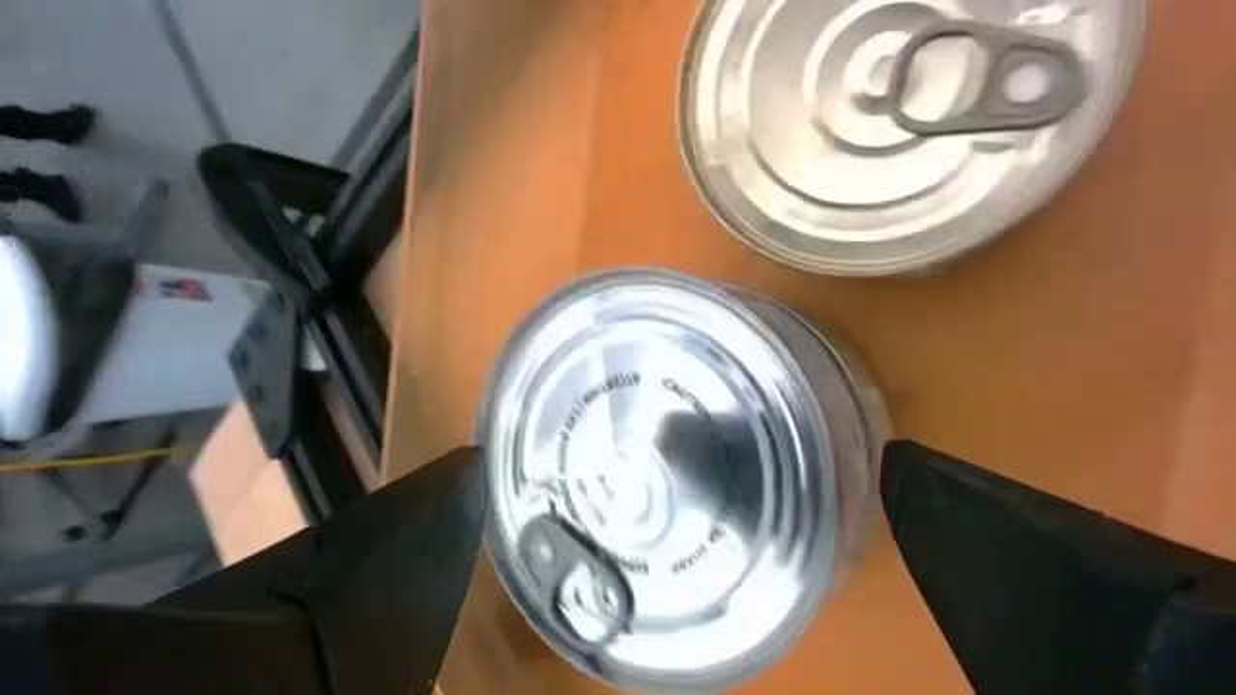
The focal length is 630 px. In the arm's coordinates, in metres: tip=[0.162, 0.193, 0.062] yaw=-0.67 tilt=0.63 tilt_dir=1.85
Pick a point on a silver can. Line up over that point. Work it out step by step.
Silver can: pixel (665, 473)
Where the gripper would land: (695, 458)
Gap right in the picture ≈ -0.005 m
Gap up in the picture ≈ -0.003 m
Picture right, in the arm's axes = (cos(yaw), sin(yaw)) = (cos(-0.67), sin(-0.67)) = (0.784, -0.621)
Picture up, in the arm's axes = (-sin(yaw), cos(yaw)) = (0.621, 0.784)
Move = gap right × picture right + gap up × picture up = -0.005 × (0.784, -0.621) + (-0.003) × (0.621, 0.784) = (-0.006, 0.001) m
New position = tip + move = (0.162, 0.193) + (-0.006, 0.001) = (0.156, 0.194) m
Length of the move = √((-0.006)² + 0.001²) = 0.006 m
Already lined up (within 0.02 m)? 0.006 < 0.02, so yes
